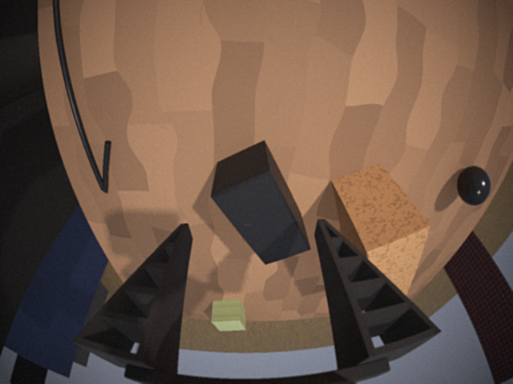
Question: What forward distance along the approach axis separates the fingertips from the block at pixel (260, 204)? Give it in millimetres.
Answer: 16 mm.

Question: hey which is nearer the gripper tips, the ball at pixel (474, 186) or the box at pixel (381, 222)?
Answer: It's the box.

Question: Which way, and how far, should the hand shift sideways to be centered on the block at pixel (228, 315)? Give it in millimetres.
Answer: From here, 34 mm to the left.

Question: What is the fingertip distance to the surface at (455, 74)? Give it in millimetres.
Answer: Around 203 mm, I'd say.

Question: how far r the fingers from the surface at (217, 188)
Give it in millimetres.
Answer: 33 mm.

Question: Does reaching the surface at (72, 54) mean moving the hand left or right?
Answer: Left, as far as I can tell.

Question: How much further along its pointing direction must the tool tip go to reach the level of the block at pixel (228, 315)? Give it in millimetres.
Answer: 36 mm forward.

